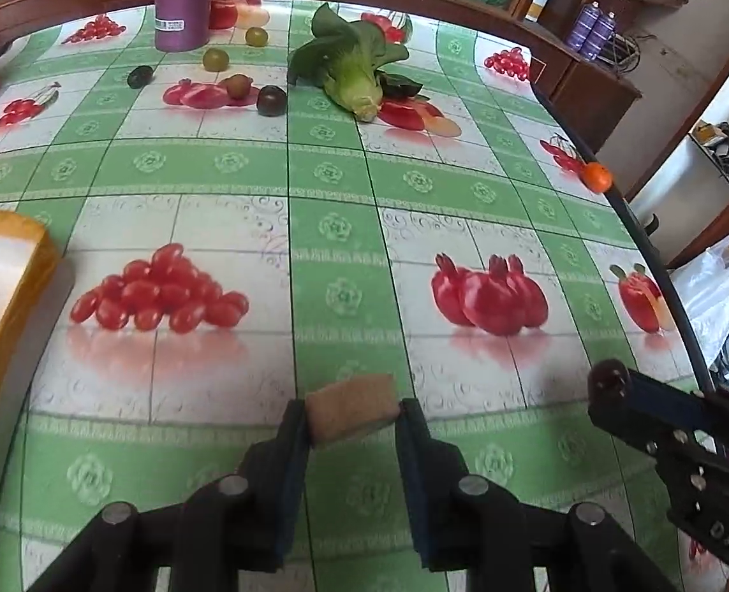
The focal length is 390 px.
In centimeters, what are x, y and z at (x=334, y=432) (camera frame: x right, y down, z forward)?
(-0.8, 3.8, 10.5)

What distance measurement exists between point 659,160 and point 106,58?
1.378m

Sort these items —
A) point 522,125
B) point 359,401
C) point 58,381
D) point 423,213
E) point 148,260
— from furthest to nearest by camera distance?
point 522,125, point 423,213, point 148,260, point 58,381, point 359,401

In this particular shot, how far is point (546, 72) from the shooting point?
3.578 feet

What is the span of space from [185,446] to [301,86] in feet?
1.029

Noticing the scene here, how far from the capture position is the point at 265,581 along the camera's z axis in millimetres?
123

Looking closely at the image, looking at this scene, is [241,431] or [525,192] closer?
[241,431]

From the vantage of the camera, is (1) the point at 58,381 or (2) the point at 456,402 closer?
(1) the point at 58,381

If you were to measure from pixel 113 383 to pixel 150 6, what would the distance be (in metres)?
0.484

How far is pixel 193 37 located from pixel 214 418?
0.388 m

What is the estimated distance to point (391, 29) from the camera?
0.423 metres

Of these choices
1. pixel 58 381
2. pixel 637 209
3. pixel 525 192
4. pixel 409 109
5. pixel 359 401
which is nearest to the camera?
pixel 359 401

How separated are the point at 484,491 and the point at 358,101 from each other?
297 millimetres

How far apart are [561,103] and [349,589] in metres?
1.491

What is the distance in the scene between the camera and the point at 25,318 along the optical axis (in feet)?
0.408

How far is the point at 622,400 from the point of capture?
14.1 centimetres

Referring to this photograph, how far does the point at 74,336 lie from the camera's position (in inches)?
6.07

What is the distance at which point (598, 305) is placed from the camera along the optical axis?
266mm

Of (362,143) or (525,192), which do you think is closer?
(362,143)

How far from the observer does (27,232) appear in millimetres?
134

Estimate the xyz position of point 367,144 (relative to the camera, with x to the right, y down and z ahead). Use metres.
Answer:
(0.003, -0.119, 0.292)

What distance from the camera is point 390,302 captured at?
0.215 metres

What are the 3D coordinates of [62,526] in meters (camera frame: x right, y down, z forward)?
(-0.128, 0.097, 0.107)
